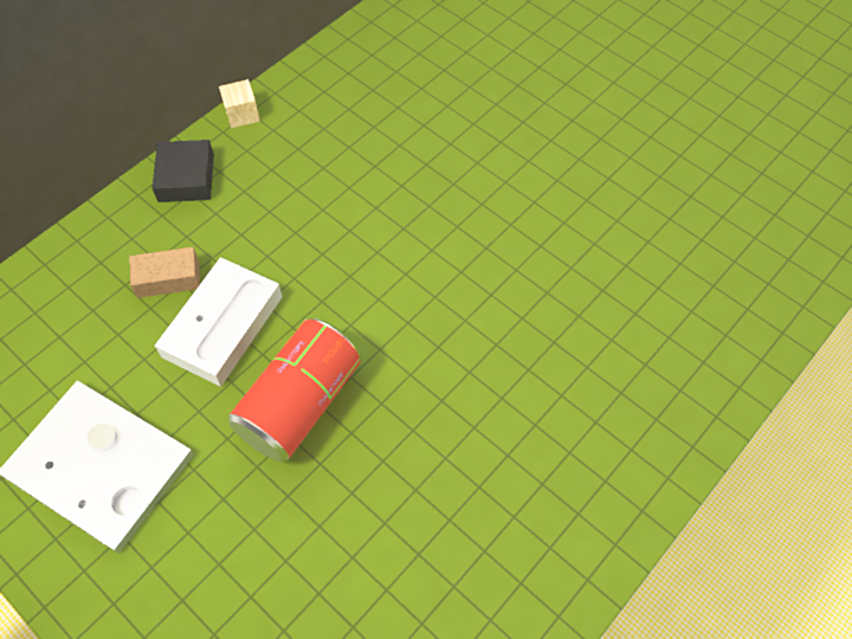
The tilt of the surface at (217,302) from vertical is 90 degrees.
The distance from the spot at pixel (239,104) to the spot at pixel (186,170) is 10 centimetres.
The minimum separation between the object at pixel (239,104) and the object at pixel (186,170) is 4 centimetres.
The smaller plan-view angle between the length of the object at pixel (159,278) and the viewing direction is 79 degrees.
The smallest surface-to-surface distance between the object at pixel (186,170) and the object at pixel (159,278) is 8 centimetres.
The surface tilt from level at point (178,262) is 0 degrees.
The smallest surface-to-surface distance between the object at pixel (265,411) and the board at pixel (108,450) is 4 centimetres.
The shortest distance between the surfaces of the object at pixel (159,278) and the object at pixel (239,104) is 18 centimetres.
